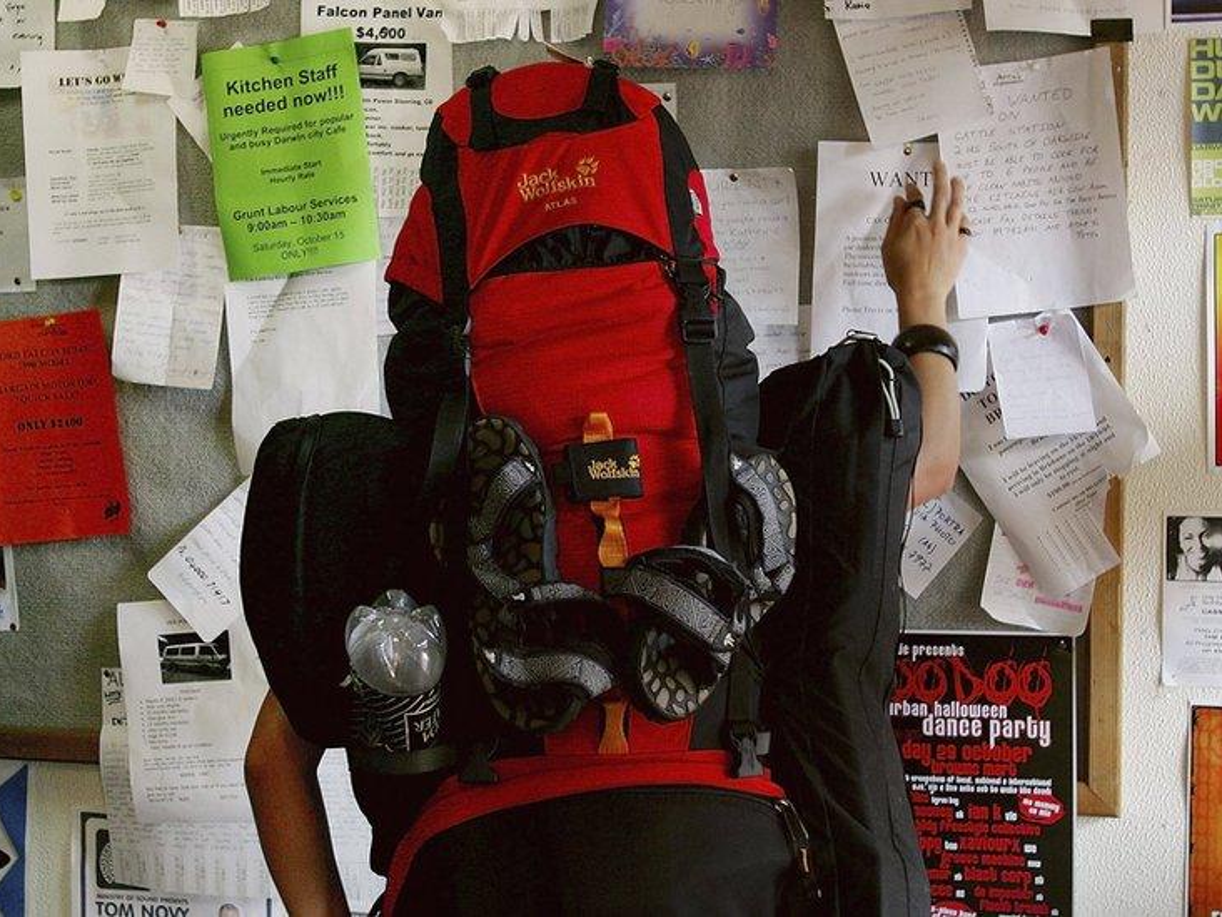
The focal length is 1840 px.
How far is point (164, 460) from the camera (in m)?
2.285
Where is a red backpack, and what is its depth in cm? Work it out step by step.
Pixel: (585, 516)
Opposite edges: (551, 69), (625, 911)
Span in the image = √((625 - 551)² + (911 - 69)²) = 845 px
Real span ≈ 71.8 cm
Distance from the camera = focal length × real span / span in the image = 1840 × 71.8 / 845 = 156.3 cm
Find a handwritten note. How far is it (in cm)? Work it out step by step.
Pixel: (1044, 191)
Opposite edges: (1037, 311), (1050, 57)
Span in the image = √((1050 - 1037)² + (311 - 57)²) = 254 px
Real span ≈ 28.3 cm
Distance from the camera = focal length × real span / span in the image = 1840 × 28.3 / 254 = 205.0 cm
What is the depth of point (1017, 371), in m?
2.063
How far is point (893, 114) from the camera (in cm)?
208.1
